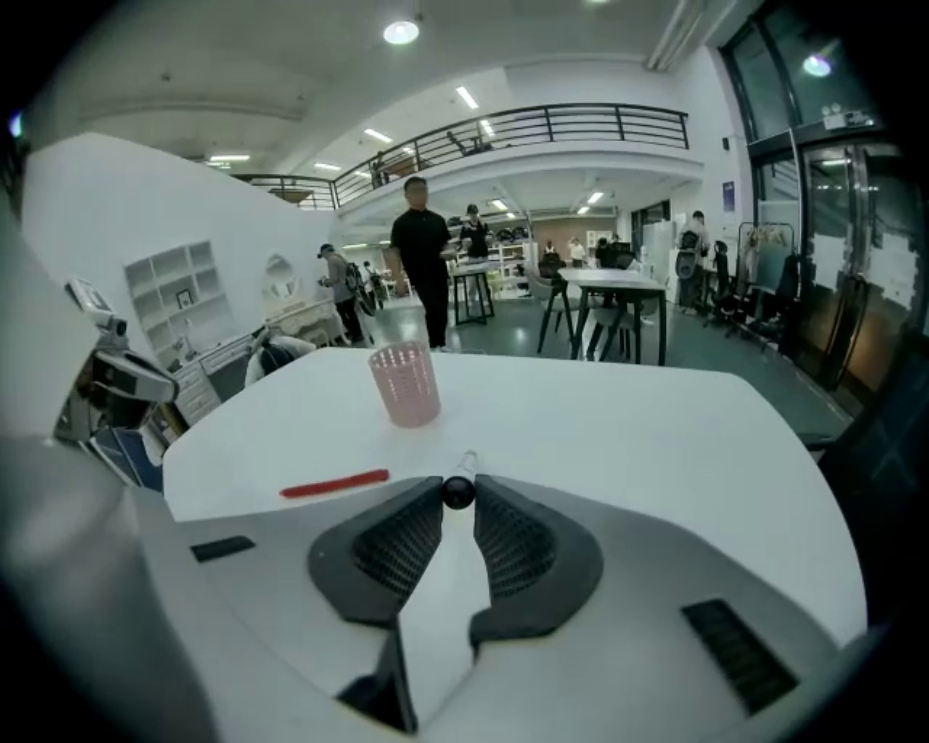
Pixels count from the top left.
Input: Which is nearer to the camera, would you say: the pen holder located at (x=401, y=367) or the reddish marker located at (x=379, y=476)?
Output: reddish marker
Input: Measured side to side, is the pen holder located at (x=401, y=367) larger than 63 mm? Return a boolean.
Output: true
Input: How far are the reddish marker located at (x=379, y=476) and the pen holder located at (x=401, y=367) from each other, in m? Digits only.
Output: 0.134
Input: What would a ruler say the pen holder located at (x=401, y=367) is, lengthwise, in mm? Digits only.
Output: 123
